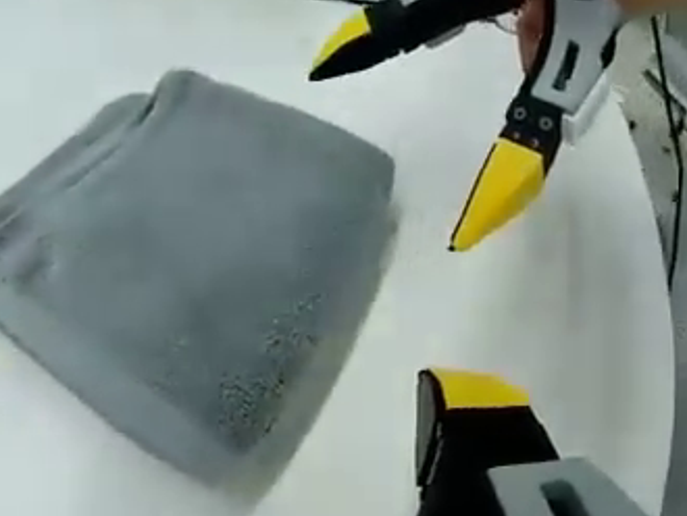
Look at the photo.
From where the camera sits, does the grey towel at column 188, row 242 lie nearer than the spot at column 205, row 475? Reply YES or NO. NO
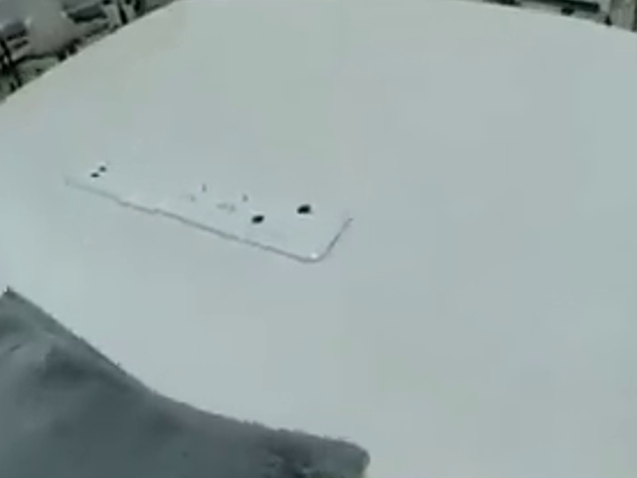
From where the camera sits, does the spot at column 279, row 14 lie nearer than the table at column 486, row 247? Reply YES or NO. NO
